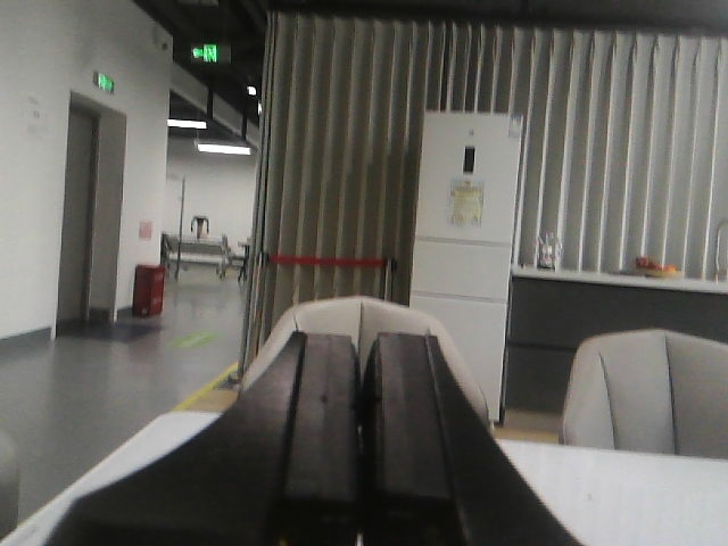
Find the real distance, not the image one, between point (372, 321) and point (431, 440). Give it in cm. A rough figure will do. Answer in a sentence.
They're about 114 cm apart.
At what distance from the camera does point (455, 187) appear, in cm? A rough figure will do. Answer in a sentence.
The camera is 323 cm from point (455, 187).
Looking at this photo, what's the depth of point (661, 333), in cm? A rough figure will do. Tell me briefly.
Maybe 113 cm.
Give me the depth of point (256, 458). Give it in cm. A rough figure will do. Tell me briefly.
About 8 cm from the camera.
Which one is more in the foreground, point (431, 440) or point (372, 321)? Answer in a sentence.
Point (431, 440) is the nearer one.
